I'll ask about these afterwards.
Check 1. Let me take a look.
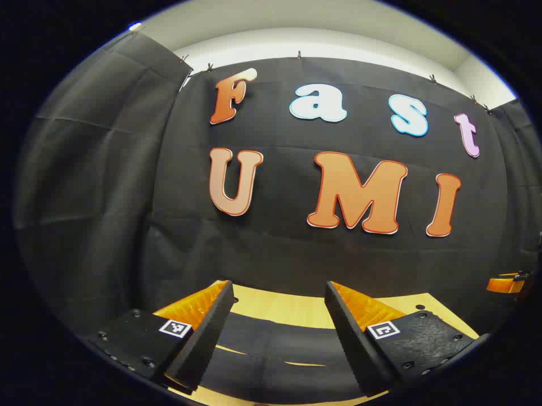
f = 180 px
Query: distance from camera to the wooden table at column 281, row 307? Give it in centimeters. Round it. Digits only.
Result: 63
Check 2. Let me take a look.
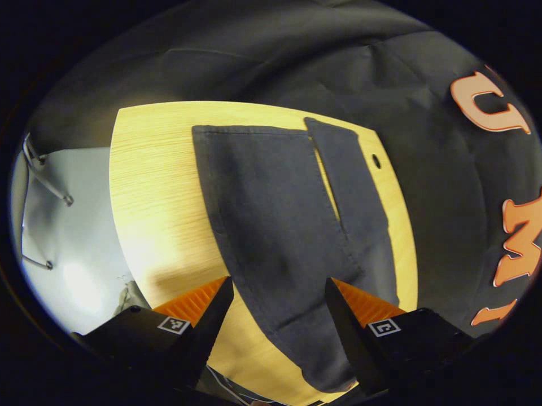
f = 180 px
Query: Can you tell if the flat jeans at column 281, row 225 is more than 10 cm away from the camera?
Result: yes
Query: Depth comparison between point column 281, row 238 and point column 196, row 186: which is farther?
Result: point column 281, row 238
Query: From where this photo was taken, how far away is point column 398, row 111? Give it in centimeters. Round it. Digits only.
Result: 48
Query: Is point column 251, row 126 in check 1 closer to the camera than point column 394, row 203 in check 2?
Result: no
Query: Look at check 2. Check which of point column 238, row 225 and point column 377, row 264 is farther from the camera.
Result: point column 377, row 264
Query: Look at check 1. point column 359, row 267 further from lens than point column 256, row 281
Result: no
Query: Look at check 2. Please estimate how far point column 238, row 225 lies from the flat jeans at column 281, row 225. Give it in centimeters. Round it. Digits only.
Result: 6
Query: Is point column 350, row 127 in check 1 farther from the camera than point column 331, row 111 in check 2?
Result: no
